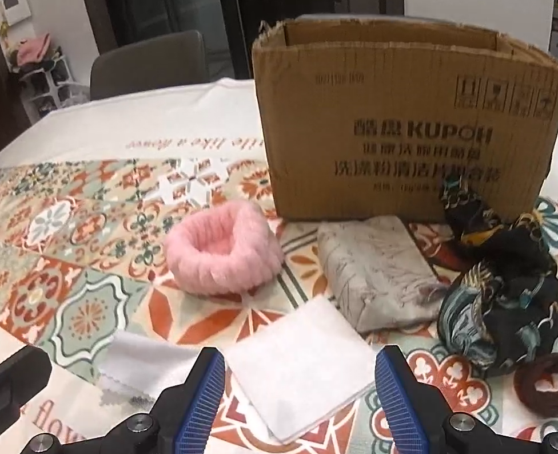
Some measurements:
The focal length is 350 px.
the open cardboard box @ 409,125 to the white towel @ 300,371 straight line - 0.180 m
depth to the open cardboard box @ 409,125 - 0.228 m
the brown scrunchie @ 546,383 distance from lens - 0.162 m
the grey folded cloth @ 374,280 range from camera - 0.224 m
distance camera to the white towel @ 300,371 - 0.204 m
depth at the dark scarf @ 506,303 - 0.171 m
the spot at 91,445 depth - 0.067 m
